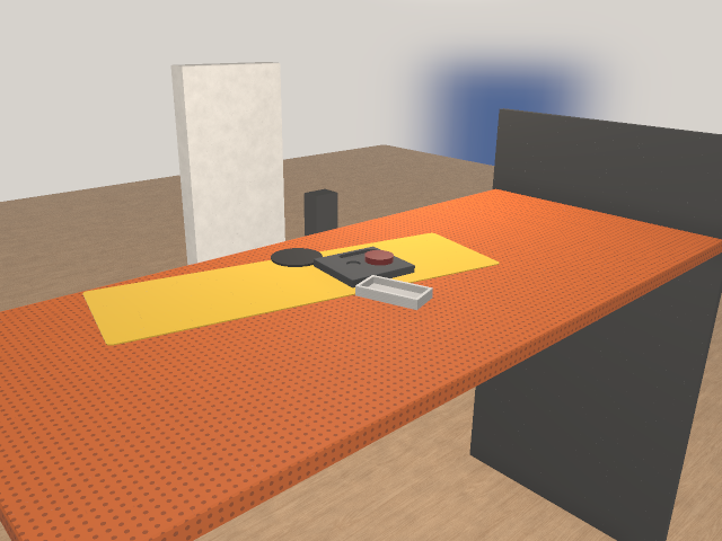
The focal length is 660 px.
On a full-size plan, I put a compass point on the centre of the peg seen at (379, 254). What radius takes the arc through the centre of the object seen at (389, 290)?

Around 134 millimeters

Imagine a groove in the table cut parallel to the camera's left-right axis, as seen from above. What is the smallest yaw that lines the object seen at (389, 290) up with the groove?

Around 30°

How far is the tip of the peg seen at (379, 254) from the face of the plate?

Around 11 millimeters

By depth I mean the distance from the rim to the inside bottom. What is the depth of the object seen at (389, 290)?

Around 12 millimeters

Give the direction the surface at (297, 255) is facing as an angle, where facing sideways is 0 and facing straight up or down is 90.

Around 90°

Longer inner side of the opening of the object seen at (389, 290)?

Around 100 millimeters

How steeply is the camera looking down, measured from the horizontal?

Around 21°

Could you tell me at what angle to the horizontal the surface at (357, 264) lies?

Around 5°

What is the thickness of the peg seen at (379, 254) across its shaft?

Around 52 millimeters

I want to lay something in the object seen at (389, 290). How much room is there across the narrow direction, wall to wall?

Around 47 millimeters

